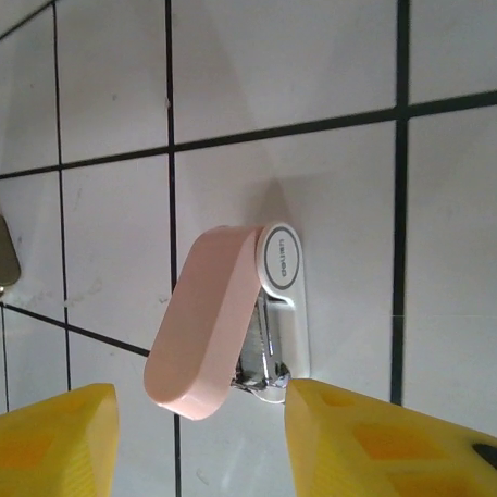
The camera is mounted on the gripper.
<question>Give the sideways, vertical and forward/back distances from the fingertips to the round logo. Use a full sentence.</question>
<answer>My fingers reach the round logo once I move 29mm to the right, 2mm up and 60mm forward.</answer>
